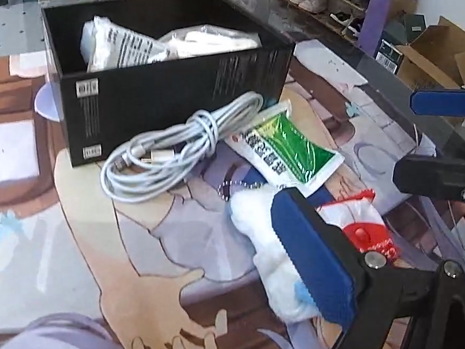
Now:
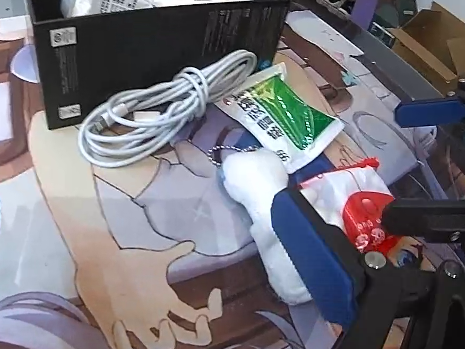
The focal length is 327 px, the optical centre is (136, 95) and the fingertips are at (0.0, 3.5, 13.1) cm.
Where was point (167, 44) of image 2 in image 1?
[180, 89]
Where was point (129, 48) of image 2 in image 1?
[146, 96]
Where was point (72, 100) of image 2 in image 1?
[94, 141]
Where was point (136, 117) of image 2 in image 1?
[153, 156]
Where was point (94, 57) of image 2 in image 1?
[114, 104]
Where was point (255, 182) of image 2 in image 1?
[259, 216]
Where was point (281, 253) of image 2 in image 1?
[280, 276]
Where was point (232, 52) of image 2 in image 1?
[241, 95]
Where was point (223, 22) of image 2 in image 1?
[232, 67]
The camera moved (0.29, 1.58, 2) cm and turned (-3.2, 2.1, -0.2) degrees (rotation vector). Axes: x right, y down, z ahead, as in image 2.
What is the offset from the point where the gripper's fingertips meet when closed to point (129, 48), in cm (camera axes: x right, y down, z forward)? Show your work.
In image 1: (146, 96)
Lens distortion: small
Without the rotation = (146, 96) rotated by (3.2, -2.1, 0.2) degrees = (134, 78)
Disparity in y = 78 - 48 = 30 px
Pixels from centre = 78 - 95 = -17 px
Depth = (focal length * move down - pixels from centre * move ahead) / disparity = (327 * 1.58 - (-17) * 2) / 30 = (516.66 - (-34)) / 30 = 550.66 / 30 = 18.4 cm
Right of the camera = (x - centre x) * depth / focal length = (129 - 136) * 18.4 / 327 = -0.4 cm
Down from the camera = (y - centre y) * depth / focal length = (48 - 95) * 18.4 / 327 = -2.6 cm
From the fingertips = (right, down, depth) - fingertips = (-0.4, -2.6, 18.4) - (0.0, 3.5, 13.1) = (-0.4, -6.1, 5.3) cm
Would the fingertips close on that exact spot? no
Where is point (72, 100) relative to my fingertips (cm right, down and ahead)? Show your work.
In image 1: (94, 141)
Lens distortion: small
Without the rotation = (94, 141) rotated by (3.2, -2.1, 0.2) degrees = (82, 123)
Disparity in y = 123 - 100 = 23 px
Pixels from centre = 123 - 95 = 28 px
Depth = (focal length * move down - pixels from centre * move ahead) / disparity = (327 * 1.58 - 28 * 2) / 23 = (516.66 - 56) / 23 = 460.66 / 23 = 20.0 cm
Right of the camera = (x - centre x) * depth / focal length = (72 - 136) * 20.0 / 327 = -3.9 cm
Down from the camera = (y - centre y) * depth / focal length = (100 - 95) * 20.0 / 327 = 0.3 cm
From the fingertips = (right, down, depth) - fingertips = (-3.9, 0.3, 20.0) - (0.0, 3.5, 13.1) = (-3.9, -3.2, 6.9) cm
Would the fingertips close on that exact spot? no
